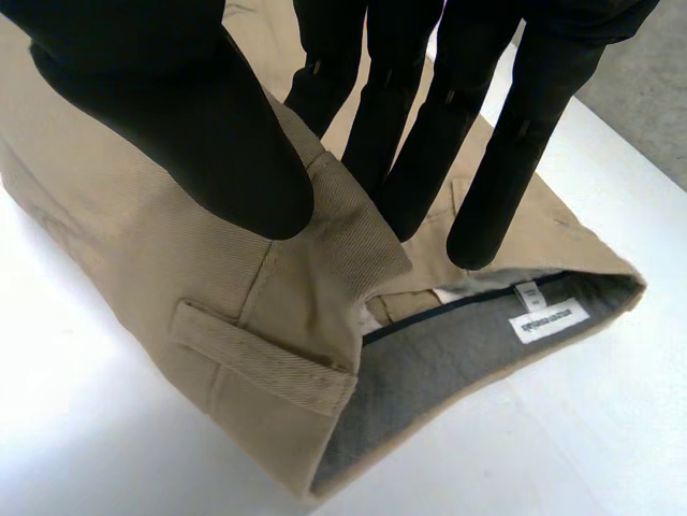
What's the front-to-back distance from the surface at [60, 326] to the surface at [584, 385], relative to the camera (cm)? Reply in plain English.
Roughly 8.1 cm farther from the camera.
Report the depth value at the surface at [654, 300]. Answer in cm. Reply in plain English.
About 34.2 cm from the camera.
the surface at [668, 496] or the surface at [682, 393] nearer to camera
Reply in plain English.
It looks like the surface at [668, 496] is nearer.
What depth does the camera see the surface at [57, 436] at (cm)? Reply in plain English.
That's 14.5 cm.
